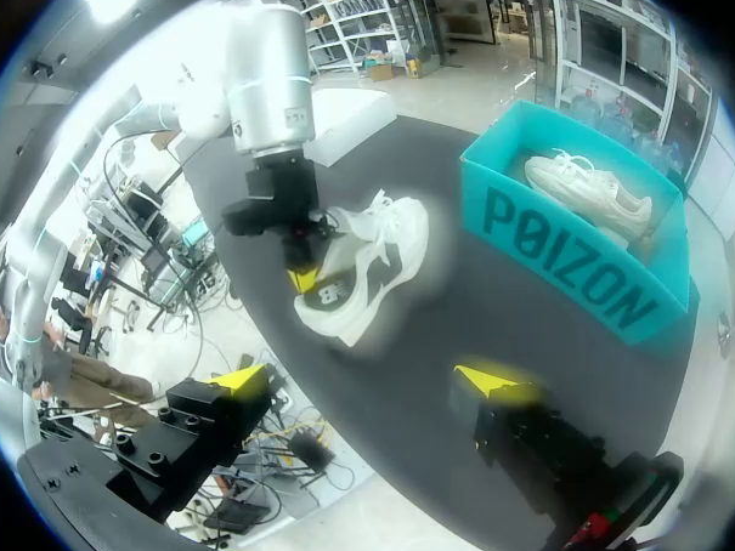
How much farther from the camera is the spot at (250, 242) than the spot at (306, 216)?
13 in
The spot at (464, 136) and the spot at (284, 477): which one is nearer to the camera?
the spot at (464, 136)
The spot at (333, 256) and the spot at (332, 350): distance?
6 in
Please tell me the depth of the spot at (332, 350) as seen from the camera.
16 in
